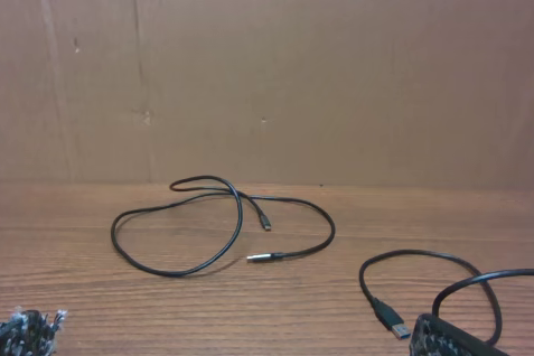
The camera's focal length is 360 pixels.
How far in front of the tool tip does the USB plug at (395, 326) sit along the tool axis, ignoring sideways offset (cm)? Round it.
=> 18 centimetres.
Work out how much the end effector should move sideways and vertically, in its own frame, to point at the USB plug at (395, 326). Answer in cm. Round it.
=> Right: 15 centimetres / down: 17 centimetres.
